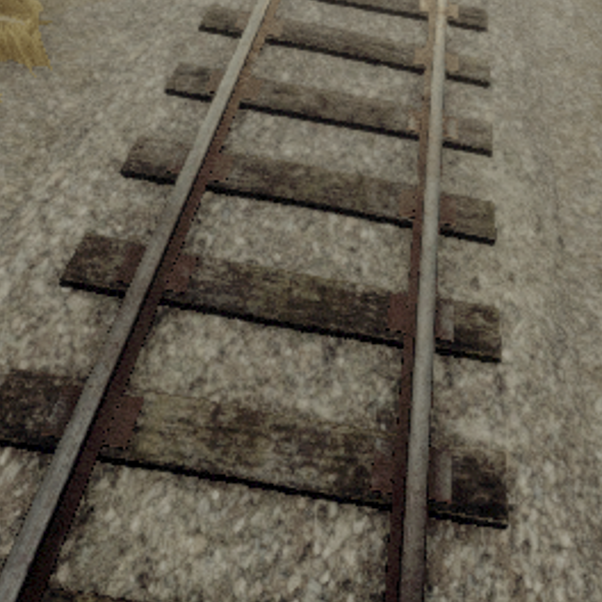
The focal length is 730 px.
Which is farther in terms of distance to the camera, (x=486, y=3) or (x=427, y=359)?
(x=486, y=3)

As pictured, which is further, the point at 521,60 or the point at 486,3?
the point at 486,3

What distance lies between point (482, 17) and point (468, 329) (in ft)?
13.1

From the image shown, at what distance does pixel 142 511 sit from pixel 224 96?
2978mm

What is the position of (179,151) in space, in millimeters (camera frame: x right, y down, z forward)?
(-799, -1019, 4974)

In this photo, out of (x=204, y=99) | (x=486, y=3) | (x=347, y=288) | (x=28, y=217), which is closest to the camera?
(x=347, y=288)

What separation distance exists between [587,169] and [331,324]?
2.92 metres

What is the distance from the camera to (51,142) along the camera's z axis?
524cm

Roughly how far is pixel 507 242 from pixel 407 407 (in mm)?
1615

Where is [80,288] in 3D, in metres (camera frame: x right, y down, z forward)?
(-1.20, -0.08, 4.18)

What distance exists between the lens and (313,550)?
3.33 m

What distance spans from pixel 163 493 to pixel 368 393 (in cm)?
115

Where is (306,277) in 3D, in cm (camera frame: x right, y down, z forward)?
(5, -15, 434)

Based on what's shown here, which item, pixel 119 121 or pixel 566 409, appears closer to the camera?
pixel 566 409

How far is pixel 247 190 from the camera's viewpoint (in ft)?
15.7

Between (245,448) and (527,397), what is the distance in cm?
158

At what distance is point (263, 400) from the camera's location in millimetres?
3818

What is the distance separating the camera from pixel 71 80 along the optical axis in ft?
18.9

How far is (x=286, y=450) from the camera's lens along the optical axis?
358 cm

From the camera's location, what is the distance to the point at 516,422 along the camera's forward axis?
3.86 m

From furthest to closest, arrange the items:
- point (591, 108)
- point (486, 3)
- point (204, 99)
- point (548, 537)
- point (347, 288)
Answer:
point (486, 3), point (591, 108), point (204, 99), point (347, 288), point (548, 537)

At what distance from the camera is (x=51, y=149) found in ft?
17.0

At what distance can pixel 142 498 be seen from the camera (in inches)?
135
